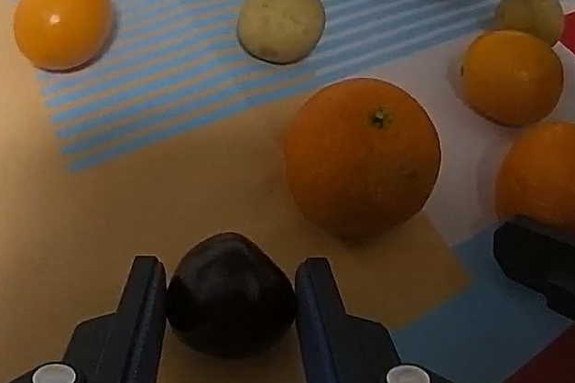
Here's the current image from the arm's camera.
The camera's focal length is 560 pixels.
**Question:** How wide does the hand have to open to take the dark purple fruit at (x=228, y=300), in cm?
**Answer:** 2.6

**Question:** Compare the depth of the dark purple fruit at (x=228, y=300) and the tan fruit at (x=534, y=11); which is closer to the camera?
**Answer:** dark purple fruit

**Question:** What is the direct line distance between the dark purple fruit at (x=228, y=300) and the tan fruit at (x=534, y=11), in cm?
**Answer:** 15.9

